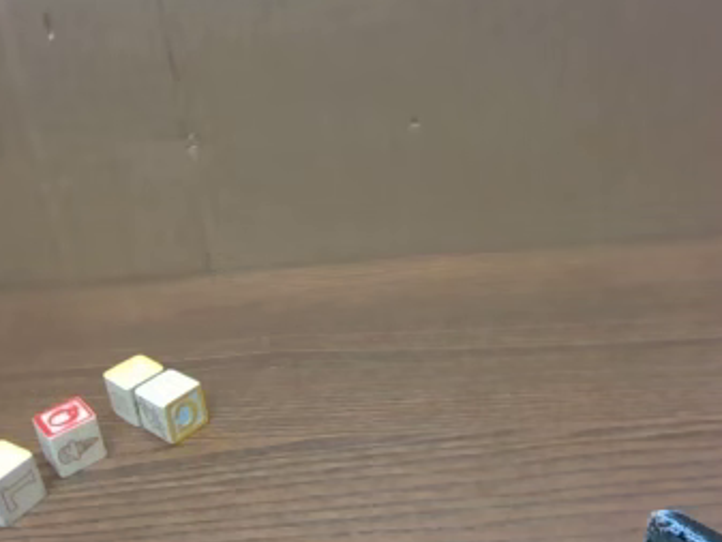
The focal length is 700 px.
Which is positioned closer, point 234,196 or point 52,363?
point 52,363

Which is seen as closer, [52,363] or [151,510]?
[151,510]

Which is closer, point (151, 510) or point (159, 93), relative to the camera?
point (151, 510)

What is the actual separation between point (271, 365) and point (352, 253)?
0.18 metres

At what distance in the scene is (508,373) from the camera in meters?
0.45

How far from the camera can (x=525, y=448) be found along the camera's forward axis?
1.264 ft

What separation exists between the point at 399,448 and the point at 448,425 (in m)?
0.04

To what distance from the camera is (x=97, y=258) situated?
64.5 centimetres

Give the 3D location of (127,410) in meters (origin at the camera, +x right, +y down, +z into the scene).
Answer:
(-0.149, 0.089, 0.428)

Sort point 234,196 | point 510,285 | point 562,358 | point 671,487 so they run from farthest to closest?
point 234,196 → point 510,285 → point 562,358 → point 671,487

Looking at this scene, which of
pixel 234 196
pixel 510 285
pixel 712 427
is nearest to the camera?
pixel 712 427

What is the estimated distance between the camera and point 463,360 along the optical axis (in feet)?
1.54

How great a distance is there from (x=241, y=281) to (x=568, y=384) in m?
0.31

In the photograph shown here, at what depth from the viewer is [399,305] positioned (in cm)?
55.0

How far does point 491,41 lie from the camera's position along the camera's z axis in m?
0.56

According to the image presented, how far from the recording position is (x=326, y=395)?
44.6 cm

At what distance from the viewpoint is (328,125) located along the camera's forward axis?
0.59 metres

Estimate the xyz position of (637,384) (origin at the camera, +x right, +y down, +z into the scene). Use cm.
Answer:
(16.4, 6.8, 43.0)

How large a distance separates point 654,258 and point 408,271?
198 millimetres

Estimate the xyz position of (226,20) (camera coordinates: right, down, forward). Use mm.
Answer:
(-110, -202, 560)

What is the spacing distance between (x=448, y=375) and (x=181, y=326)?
22.5 cm

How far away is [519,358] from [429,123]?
0.22 metres

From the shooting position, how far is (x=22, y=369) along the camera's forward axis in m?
0.51
